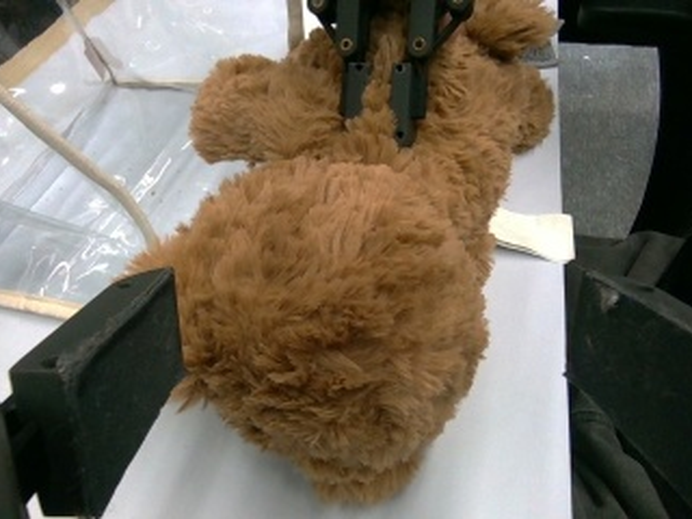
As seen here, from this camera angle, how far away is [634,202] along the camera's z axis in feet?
3.81

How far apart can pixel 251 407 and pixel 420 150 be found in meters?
0.13

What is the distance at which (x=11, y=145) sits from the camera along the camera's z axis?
15.36 inches

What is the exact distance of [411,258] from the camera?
0.504ft

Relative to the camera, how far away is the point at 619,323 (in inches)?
3.27

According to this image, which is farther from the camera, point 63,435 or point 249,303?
point 249,303

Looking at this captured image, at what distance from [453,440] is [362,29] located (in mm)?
198

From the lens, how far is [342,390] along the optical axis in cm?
14.9

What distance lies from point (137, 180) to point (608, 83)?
1535 mm

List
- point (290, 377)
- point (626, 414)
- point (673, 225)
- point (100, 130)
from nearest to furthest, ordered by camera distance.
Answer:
point (626, 414)
point (290, 377)
point (100, 130)
point (673, 225)

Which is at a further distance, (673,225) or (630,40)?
(673,225)

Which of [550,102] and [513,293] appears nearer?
[513,293]

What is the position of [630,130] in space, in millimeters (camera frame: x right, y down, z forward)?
(786, -357, 1313)

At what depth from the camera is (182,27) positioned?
0.50 metres

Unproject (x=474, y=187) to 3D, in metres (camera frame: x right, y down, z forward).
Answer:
(0.058, -0.033, 0.213)

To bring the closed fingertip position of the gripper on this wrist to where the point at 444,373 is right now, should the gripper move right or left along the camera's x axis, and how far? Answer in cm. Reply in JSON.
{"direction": "right", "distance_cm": 2.7}

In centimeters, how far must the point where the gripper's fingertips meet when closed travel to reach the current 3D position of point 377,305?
3.3

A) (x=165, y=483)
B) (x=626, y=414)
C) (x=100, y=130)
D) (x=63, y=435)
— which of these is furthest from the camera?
(x=100, y=130)

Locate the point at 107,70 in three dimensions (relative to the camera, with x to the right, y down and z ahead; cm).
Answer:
(-23.3, -18.5, 44.8)

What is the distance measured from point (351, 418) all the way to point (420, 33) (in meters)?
0.16

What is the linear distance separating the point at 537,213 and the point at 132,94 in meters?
0.36

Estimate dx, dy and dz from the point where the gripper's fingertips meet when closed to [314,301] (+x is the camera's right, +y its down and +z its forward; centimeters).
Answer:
(-1.6, 0.6, 3.2)

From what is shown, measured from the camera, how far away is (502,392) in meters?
0.24

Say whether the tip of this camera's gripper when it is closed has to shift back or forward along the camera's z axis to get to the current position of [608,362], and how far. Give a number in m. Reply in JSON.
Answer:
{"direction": "back", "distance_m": 0.027}

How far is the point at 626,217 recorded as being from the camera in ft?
3.71

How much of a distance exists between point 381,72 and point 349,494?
0.603 ft

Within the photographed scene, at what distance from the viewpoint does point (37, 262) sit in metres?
0.31
